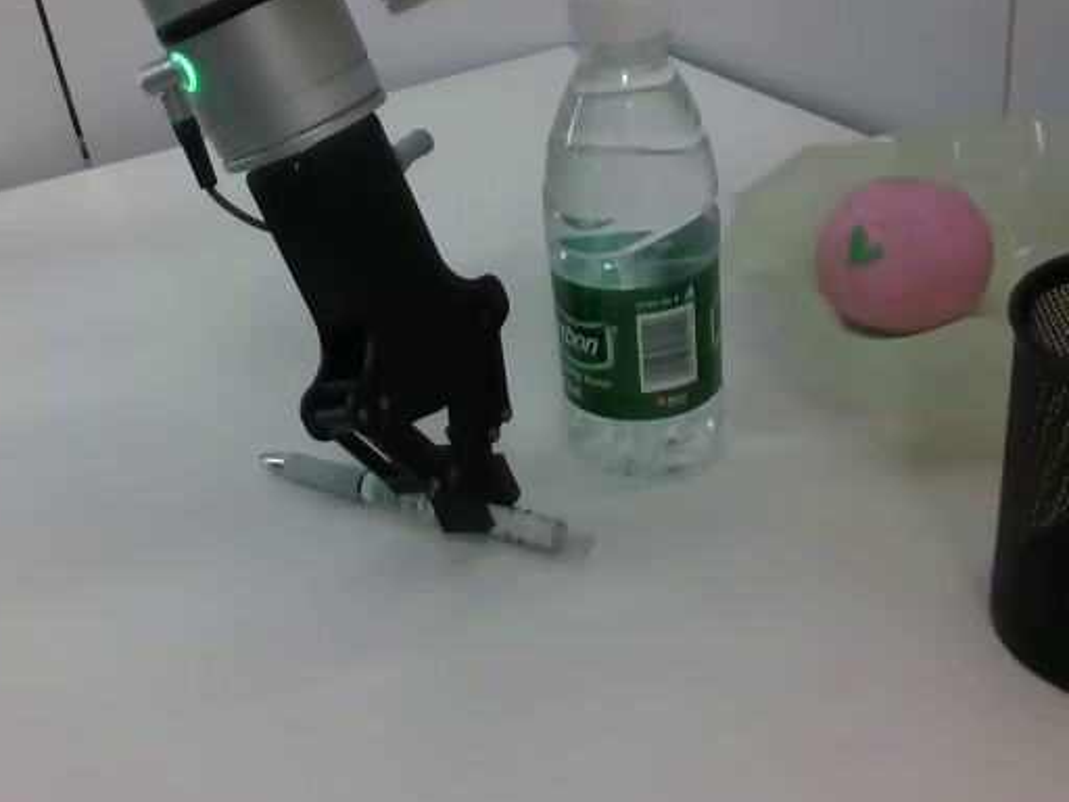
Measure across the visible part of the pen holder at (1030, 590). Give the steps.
Physical size ~ 11.1 cm
Edges: (1030, 274), (1030, 667)
Apparent size = 667 - 274 = 393 px
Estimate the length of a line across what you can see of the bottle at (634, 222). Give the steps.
Physical size ~ 5.7 cm
Edges: (548, 225), (719, 221)
Apparent size = sqrt((719 - 548)**2 + (225 - 221)**2) = 171 px
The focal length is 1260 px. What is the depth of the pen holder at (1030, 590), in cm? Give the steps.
Distance = focal length * physical size / apparent size = 1260 * 11.1 / 393 = 35.6 cm
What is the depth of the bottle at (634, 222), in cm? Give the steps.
Distance = focal length * physical size / apparent size = 1260 * 5.7 / 171 = 42.0 cm
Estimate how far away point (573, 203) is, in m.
0.422
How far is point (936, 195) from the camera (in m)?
0.510
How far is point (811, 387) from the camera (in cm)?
51.0
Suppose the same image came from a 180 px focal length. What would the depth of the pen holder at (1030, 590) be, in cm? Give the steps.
Distance = focal length * physical size / apparent size = 180 * 11.1 / 393 = 5.1 cm
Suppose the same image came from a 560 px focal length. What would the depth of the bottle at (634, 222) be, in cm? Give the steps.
Distance = focal length * physical size / apparent size = 560 * 5.7 / 171 = 18.7 cm
